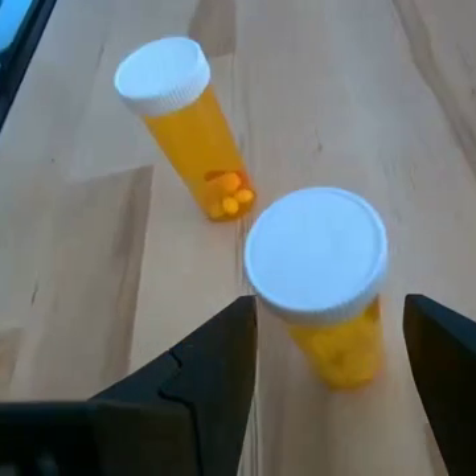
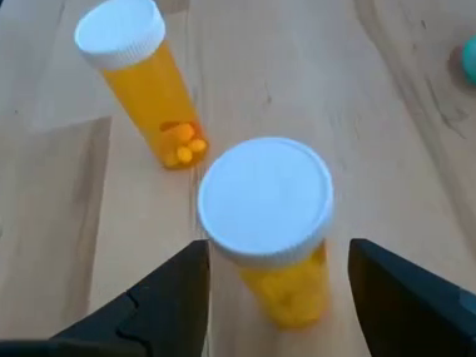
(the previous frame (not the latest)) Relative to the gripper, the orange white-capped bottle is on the left.
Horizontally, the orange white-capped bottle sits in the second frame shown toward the left.
